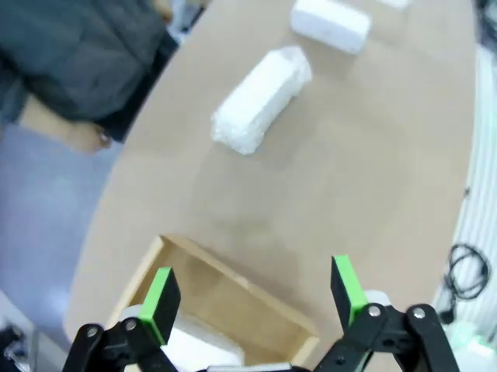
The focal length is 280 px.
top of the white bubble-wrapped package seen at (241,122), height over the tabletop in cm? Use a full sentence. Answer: The top of the white bubble-wrapped package seen at (241,122) is 8.2 cm above the tabletop.
